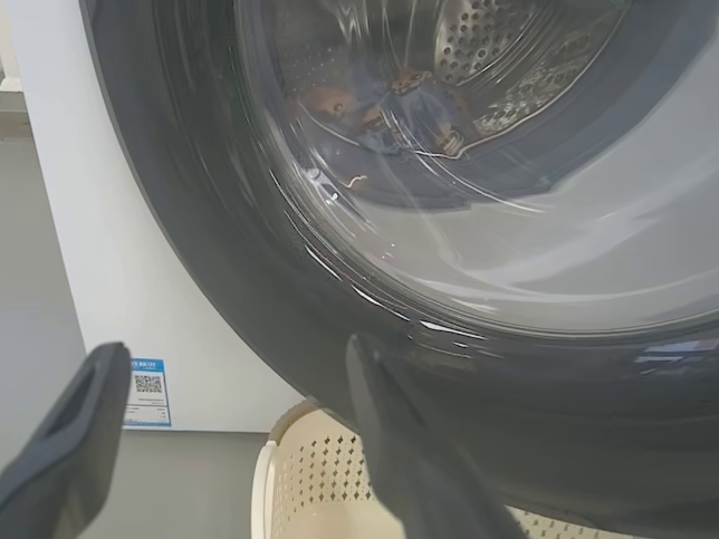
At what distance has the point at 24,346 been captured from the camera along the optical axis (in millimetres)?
627

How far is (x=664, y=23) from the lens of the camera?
0.377m

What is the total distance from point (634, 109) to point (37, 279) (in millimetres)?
705

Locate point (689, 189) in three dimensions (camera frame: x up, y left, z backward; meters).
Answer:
(0.059, -0.239, -0.448)

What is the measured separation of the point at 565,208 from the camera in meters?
0.460

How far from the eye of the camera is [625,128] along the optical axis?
1.390 feet

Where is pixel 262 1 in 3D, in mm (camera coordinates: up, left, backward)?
(163, 58, -323)

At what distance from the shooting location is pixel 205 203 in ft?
1.134

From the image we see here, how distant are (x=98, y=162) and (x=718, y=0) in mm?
414

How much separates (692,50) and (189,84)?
326 mm

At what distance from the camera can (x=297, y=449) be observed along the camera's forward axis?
1.576ft

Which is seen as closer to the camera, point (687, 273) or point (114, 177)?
point (114, 177)

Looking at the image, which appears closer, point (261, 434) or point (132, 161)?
point (132, 161)

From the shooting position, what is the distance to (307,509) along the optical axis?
523mm

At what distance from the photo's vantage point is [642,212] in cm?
46.0

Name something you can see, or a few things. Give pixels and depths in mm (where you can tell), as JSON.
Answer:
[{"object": "door", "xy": [232, 236]}, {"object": "basket", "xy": [322, 536], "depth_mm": 522}, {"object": "washer", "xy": [121, 236], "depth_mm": 400}]

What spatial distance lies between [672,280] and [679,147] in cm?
11.6

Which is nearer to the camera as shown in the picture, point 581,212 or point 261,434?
point 581,212
